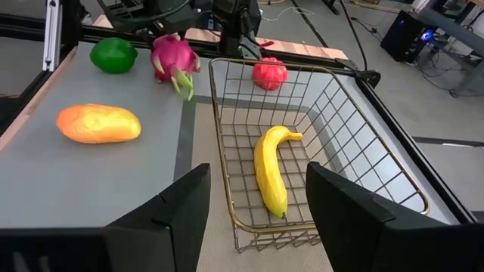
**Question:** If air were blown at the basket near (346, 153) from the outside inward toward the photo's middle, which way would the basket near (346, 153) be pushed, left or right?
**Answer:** Left

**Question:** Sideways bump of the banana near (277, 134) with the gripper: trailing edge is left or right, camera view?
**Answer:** Left

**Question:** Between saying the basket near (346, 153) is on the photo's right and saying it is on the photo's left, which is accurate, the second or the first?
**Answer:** The first

